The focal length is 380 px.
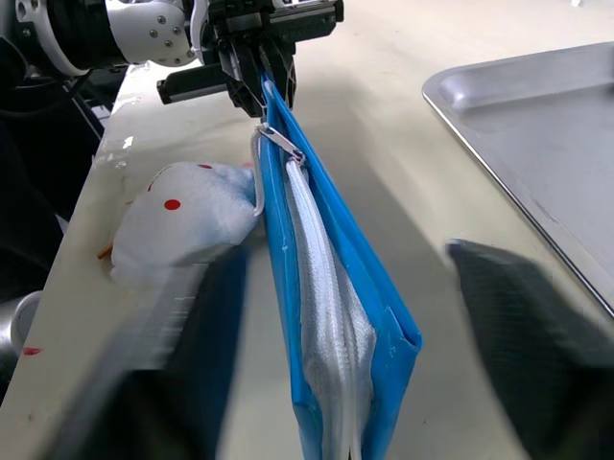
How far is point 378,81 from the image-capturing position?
35.3 cm

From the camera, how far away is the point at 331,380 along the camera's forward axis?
0.088 metres

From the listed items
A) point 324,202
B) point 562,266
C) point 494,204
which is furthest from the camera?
point 494,204

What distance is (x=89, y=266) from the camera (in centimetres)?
21.2

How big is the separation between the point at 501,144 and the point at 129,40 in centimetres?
27.5

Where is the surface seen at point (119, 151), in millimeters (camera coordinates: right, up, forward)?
(-152, 61, 309)

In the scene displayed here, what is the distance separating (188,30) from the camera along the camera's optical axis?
0.272 metres

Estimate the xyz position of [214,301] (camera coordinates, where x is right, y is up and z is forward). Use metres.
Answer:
(-0.017, -0.014, 0.071)

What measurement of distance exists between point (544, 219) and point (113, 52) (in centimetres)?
31.2

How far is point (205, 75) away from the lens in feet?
0.739

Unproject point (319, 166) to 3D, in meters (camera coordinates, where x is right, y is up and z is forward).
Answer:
(0.005, 0.021, 0.131)

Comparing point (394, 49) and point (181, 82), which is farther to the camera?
point (394, 49)

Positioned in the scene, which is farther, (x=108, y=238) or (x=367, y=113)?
(x=367, y=113)

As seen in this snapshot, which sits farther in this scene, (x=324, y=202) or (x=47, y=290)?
(x=47, y=290)

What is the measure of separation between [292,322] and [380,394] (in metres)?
0.029

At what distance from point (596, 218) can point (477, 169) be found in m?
0.068

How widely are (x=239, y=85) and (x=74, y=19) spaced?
0.555 feet

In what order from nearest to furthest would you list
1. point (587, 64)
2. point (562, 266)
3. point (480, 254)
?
point (480, 254)
point (562, 266)
point (587, 64)

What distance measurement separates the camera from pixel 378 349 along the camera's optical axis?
0.279 feet

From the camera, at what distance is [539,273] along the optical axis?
7.3 centimetres

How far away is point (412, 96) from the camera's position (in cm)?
32.2

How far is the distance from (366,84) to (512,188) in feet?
0.603

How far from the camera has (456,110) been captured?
0.940 ft
